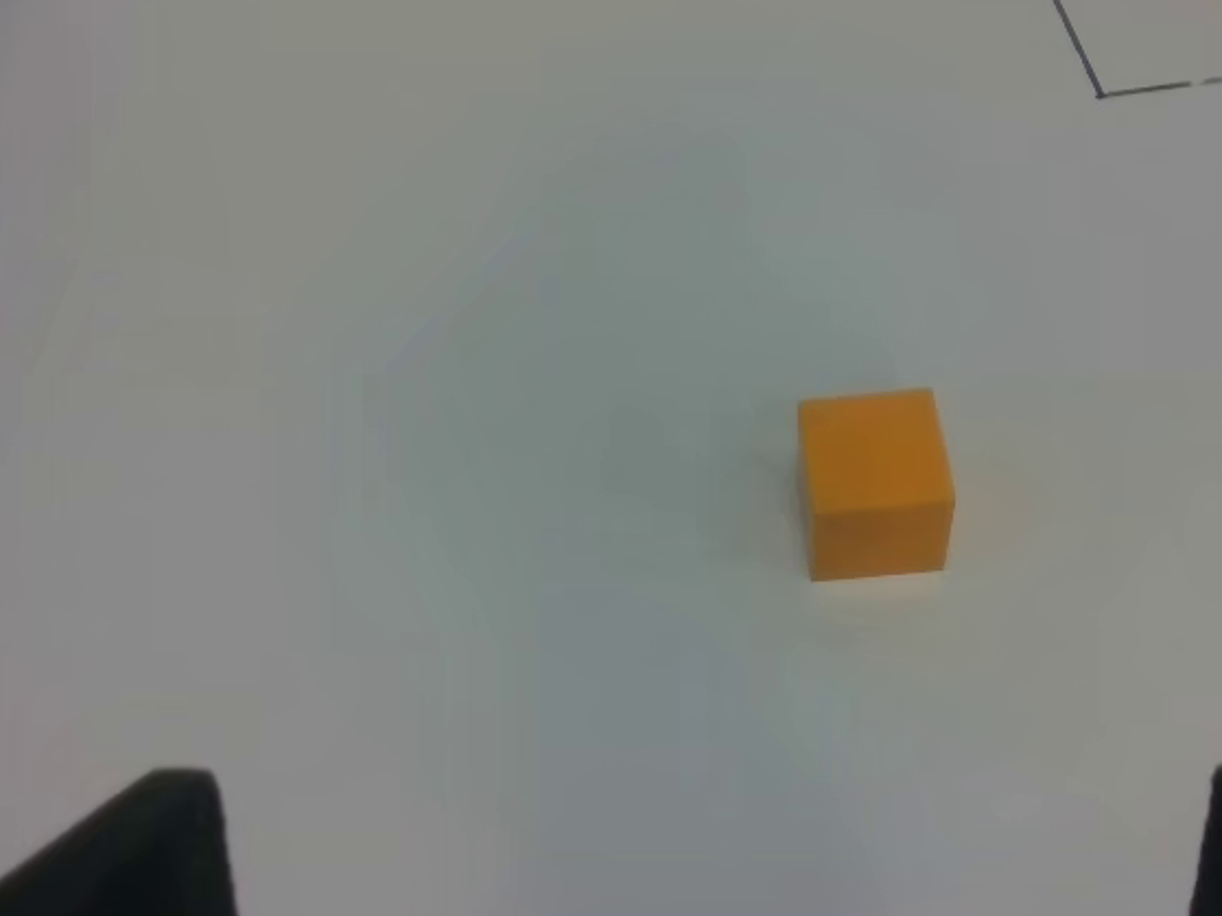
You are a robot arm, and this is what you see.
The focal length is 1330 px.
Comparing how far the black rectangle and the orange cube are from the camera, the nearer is the orange cube.
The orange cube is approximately 4 centimetres in width.
